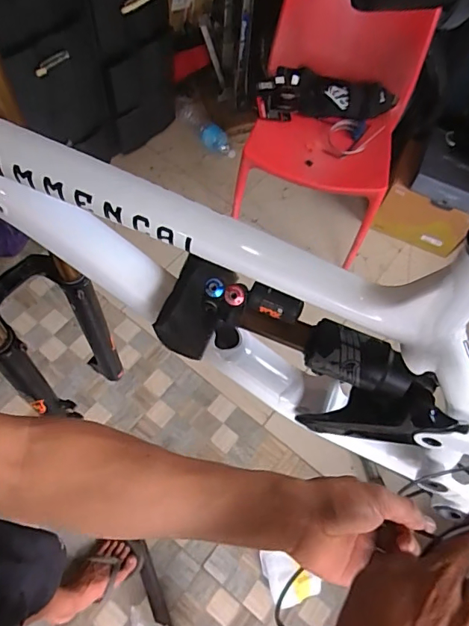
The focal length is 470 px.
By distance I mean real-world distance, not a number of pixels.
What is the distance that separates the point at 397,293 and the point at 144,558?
1.12 metres

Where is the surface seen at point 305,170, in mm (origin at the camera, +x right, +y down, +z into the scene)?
(202, -406, 1339)

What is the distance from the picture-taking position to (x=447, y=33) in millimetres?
1538

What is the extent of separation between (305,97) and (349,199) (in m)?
0.40

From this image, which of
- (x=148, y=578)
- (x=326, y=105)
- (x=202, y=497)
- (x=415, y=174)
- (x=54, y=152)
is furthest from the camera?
(x=415, y=174)

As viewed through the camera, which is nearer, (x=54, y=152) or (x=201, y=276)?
(x=54, y=152)

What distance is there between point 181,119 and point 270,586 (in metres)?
1.69

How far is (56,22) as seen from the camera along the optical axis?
121.3cm

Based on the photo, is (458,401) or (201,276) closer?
(458,401)

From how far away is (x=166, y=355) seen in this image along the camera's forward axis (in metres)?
1.50

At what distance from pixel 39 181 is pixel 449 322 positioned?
1.237 feet

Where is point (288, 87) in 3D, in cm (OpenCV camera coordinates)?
(16.1, -67.2, 139.8)

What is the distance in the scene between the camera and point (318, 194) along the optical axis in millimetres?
1712

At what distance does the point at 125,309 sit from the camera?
1531 mm

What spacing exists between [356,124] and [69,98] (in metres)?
0.86

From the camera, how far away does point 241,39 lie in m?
1.68

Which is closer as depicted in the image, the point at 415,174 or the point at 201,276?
the point at 201,276

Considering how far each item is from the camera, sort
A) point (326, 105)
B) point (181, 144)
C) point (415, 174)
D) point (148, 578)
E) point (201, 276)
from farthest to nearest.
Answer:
point (181, 144) → point (415, 174) → point (326, 105) → point (148, 578) → point (201, 276)

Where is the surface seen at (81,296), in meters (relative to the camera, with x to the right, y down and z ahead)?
(-0.251, -0.026, 0.769)

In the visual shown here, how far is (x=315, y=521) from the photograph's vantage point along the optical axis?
373 millimetres

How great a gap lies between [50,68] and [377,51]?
904 millimetres

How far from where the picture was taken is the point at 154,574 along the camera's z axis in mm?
1218

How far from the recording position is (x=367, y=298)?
0.41m
